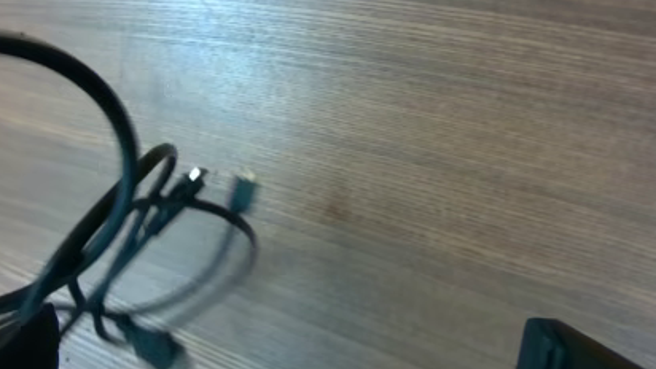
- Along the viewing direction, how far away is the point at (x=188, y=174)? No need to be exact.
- 0.40 m
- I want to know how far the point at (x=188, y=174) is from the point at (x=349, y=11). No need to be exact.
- 0.17 m
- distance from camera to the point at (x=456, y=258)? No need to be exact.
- 0.34 m
